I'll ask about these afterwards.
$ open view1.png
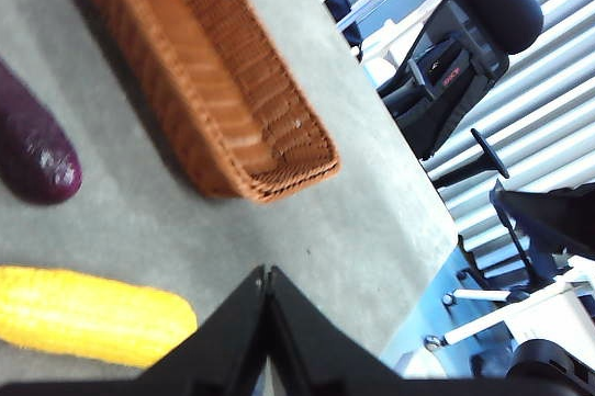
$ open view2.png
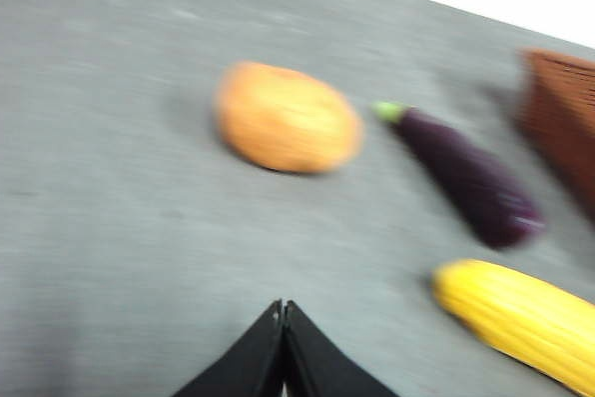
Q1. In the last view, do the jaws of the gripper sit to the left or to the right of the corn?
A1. Left

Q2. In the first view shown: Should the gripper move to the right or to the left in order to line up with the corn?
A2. Left

